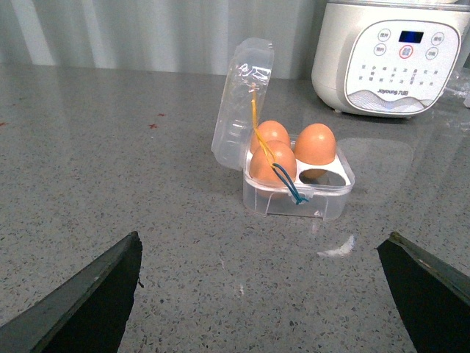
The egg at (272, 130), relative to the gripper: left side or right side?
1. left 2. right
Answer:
2.
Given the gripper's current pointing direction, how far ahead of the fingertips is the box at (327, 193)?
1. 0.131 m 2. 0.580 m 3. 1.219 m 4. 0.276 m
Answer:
1.
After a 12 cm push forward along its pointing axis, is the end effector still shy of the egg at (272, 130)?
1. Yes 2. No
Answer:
1.
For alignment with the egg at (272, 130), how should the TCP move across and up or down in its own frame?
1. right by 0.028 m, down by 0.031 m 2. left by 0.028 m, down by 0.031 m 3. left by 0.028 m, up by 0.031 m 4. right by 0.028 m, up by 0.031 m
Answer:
1.
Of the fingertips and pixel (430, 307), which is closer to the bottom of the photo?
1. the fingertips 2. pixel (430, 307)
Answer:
2.
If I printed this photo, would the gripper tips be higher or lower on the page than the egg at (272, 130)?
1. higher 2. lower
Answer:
2.
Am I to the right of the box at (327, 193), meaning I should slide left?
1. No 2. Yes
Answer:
1.
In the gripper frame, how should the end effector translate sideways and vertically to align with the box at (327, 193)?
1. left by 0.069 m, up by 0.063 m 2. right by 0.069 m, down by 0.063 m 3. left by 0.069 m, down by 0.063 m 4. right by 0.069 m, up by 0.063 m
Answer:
2.
